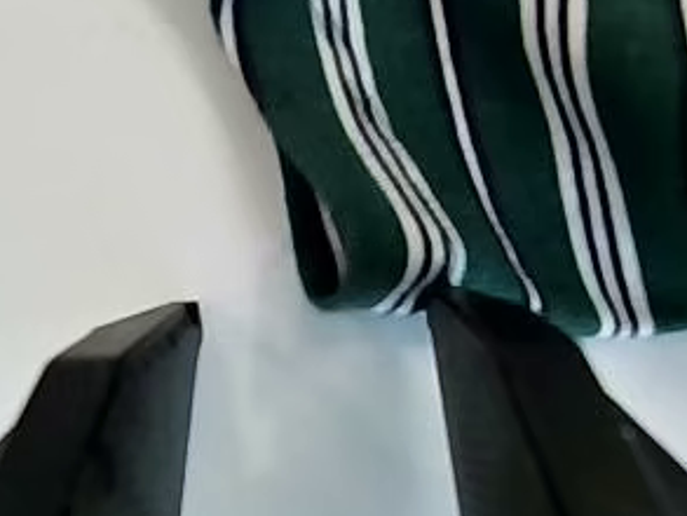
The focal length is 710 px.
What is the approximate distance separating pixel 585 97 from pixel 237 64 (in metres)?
0.053

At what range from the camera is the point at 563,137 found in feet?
0.371

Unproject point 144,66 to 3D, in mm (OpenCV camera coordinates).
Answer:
(-35, -34, 123)

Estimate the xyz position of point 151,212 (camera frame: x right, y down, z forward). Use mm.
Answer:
(-32, -8, 115)

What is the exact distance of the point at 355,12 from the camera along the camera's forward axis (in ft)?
0.382

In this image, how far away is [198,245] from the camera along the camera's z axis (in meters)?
0.114

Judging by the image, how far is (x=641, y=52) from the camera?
113 mm

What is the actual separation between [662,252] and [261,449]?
6.5cm

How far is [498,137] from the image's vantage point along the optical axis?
114mm

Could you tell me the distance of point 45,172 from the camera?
0.113 meters

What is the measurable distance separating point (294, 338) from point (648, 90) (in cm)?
6.3

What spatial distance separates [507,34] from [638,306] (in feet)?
0.150

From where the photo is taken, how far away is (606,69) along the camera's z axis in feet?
0.371

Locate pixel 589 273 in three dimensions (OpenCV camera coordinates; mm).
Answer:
(36, 2, 112)

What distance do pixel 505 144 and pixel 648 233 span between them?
24 mm

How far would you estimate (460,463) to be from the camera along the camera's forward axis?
0.270ft

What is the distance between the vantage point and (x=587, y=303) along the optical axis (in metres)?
0.112
